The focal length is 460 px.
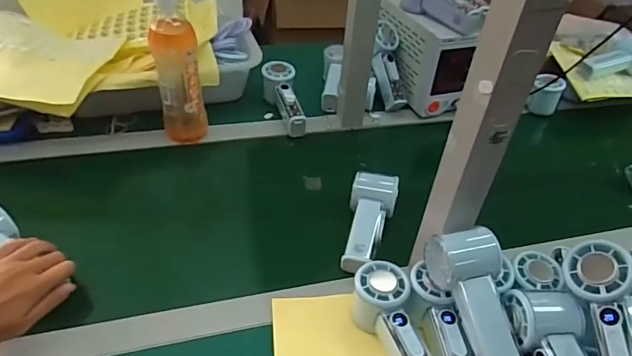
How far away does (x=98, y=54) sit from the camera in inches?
29.31

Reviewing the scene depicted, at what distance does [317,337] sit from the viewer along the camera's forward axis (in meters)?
0.476

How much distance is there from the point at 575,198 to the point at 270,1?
190.1cm

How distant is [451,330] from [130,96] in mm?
600

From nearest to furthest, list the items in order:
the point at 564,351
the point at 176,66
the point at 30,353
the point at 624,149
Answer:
the point at 564,351, the point at 30,353, the point at 176,66, the point at 624,149

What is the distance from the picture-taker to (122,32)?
0.794m

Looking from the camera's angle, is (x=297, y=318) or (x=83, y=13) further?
(x=83, y=13)

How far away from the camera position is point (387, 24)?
828mm

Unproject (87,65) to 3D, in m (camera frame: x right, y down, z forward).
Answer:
(-0.345, -0.170, 0.712)

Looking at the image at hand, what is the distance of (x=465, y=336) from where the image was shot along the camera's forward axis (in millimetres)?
430

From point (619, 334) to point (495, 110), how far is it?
22.1 cm

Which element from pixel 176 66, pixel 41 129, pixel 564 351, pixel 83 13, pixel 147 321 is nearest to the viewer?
pixel 564 351

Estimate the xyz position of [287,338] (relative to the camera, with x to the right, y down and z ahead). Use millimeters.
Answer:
(-29, 168, 471)

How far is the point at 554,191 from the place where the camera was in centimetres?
84.5

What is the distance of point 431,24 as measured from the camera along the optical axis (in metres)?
0.781

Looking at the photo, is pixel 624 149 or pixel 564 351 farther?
pixel 624 149

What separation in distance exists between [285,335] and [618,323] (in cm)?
31.1

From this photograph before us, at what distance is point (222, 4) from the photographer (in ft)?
3.033

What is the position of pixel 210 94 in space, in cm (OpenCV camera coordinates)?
(-17.7, -13.9, 78.2)

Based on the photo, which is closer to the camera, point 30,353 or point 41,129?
point 30,353

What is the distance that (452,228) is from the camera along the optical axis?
46.7 cm

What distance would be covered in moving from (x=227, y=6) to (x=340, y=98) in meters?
0.333

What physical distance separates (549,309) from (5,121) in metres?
0.767
